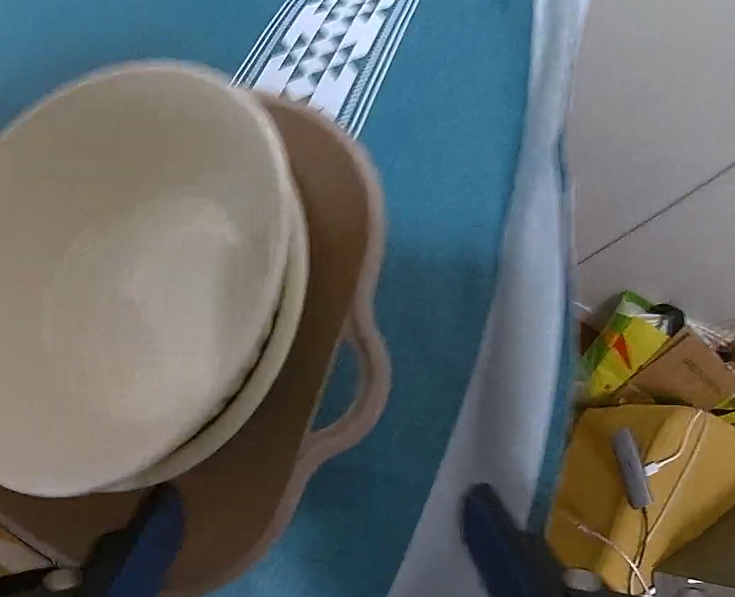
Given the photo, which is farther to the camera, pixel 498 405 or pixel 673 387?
pixel 673 387

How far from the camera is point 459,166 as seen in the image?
0.610ft

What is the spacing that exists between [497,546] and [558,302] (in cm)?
7.8

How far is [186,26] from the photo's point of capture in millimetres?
207

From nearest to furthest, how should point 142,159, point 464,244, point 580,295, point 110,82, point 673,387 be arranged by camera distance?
1. point 110,82
2. point 142,159
3. point 464,244
4. point 673,387
5. point 580,295

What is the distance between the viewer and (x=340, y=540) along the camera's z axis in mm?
144

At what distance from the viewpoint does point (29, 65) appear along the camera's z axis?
0.203 m

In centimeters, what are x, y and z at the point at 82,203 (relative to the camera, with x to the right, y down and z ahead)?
(-9.4, -3.7, 12.4)

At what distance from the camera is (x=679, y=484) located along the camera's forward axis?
1.505 ft

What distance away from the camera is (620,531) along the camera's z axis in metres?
0.462

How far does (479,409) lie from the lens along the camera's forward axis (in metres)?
0.155

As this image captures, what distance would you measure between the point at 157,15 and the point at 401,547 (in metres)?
0.316

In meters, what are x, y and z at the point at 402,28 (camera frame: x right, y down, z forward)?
(0.023, -0.150, 0.207)

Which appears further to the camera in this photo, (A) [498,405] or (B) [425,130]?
(B) [425,130]

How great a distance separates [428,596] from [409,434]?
0.207 feet

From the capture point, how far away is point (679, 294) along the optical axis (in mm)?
639

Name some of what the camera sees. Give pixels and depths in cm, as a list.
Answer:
- glossy round bowls (104, 288): 12.9 cm

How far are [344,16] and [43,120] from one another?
171 mm
